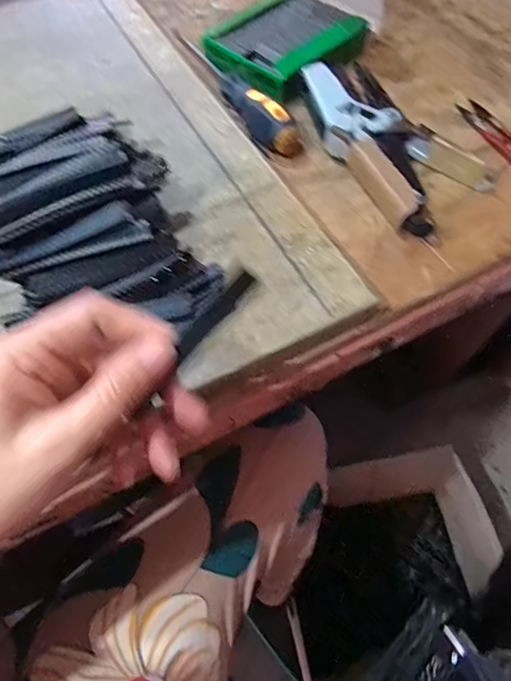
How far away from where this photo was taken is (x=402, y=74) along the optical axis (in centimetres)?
46.1

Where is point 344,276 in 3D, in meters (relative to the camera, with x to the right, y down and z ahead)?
(0.060, -0.043, 0.318)

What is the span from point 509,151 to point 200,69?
0.970 ft

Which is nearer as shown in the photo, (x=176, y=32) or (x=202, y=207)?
(x=202, y=207)

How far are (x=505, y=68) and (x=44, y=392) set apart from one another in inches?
20.46

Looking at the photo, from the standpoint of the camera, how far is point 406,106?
0.437 metres

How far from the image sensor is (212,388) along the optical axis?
0.293m

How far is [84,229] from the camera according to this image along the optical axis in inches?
11.47

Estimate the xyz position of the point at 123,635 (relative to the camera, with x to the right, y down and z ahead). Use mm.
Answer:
(-99, 221, 360)

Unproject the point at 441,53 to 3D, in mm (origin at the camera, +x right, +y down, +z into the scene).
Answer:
(190, -295, 481)

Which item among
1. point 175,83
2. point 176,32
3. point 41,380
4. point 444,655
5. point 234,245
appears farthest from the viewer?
point 176,32

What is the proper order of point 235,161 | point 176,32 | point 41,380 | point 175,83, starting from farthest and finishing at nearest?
point 176,32 > point 175,83 > point 235,161 > point 41,380

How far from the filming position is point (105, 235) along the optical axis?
0.963 ft

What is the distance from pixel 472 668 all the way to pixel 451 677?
12mm

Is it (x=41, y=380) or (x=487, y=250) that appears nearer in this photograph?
(x=41, y=380)

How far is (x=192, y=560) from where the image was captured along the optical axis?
379mm

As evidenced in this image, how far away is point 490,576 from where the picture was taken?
29.54 inches

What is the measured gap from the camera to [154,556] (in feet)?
1.260

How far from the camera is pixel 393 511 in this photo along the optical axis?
1.017m

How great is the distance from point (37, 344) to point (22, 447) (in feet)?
0.135

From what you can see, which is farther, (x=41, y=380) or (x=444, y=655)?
(x=444, y=655)

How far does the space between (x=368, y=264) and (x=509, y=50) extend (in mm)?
326

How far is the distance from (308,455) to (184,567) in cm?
14.5
